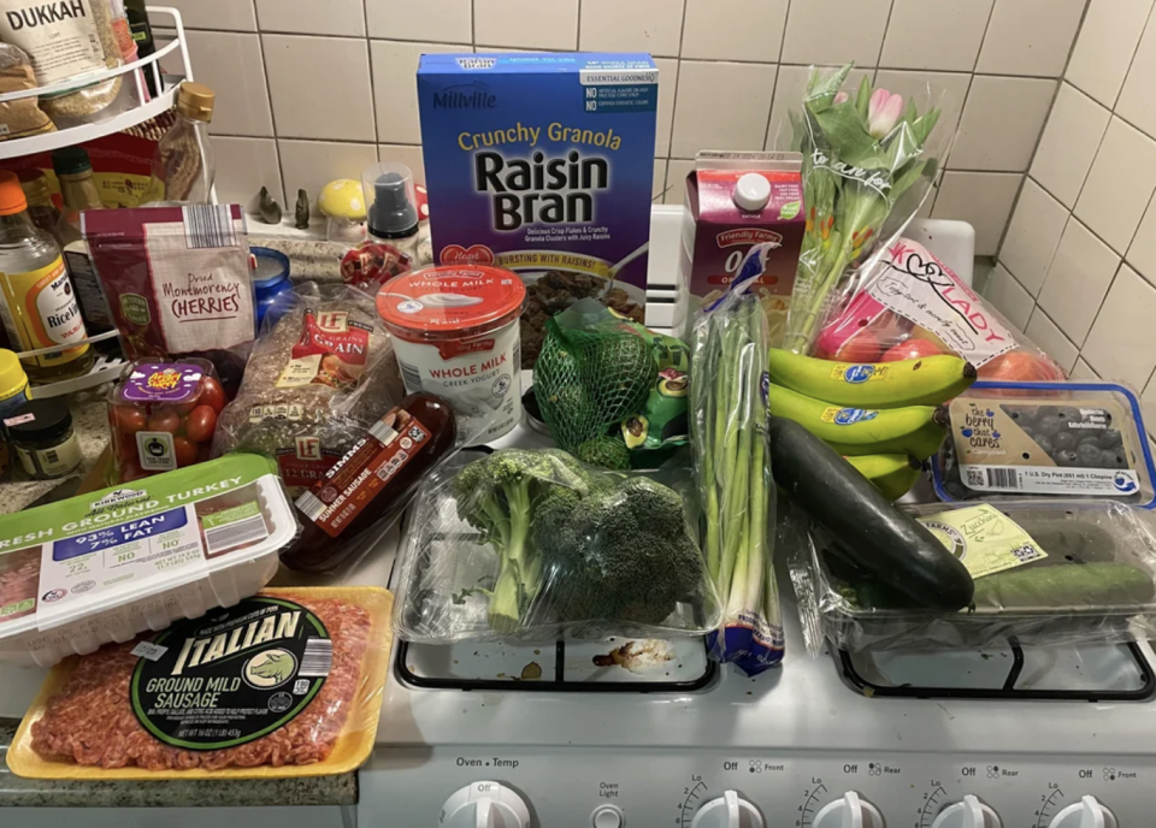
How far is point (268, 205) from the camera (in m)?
1.090
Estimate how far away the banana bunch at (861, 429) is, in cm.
72.0
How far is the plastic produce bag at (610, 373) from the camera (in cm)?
75.0
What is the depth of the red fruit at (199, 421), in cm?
73.7
